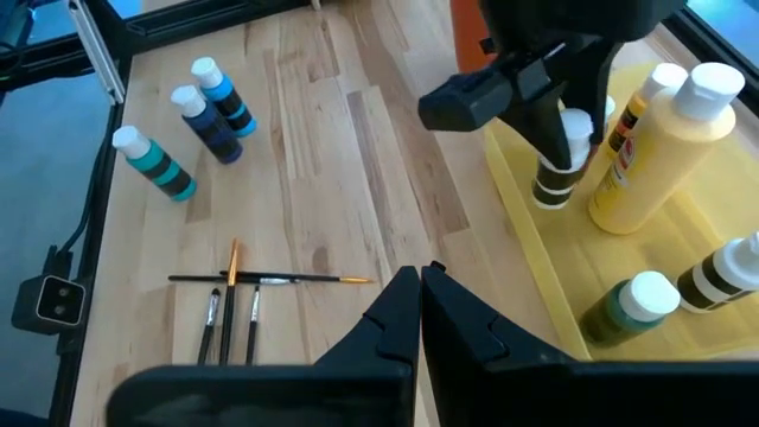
To find the yellow tray at (584,259) in a copy of this photo rotated 180 degrees, should you look on the left or right?
Answer:
left
To keep a napkin apart from the yellow tray at (584,259), which side of the photo, right or left, should it be placed on?
Answer:
left
